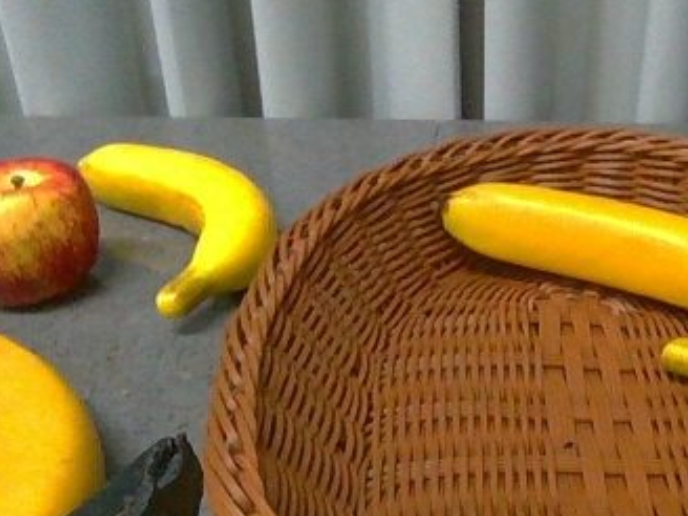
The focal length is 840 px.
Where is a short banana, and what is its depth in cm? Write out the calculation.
Pixel: (686, 263)
Edges: (637, 292), (662, 210)
Span in pixels = sqrt((662 - 637)^2 + (292 - 210)^2) = 86 px
Real span ≈ 4.0 cm
Depth = focal length * real span / span in pixels = 840 * 4.0 / 86 = 39.1 cm
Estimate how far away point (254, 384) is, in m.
0.27
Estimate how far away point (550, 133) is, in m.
0.43
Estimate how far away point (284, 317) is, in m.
0.31
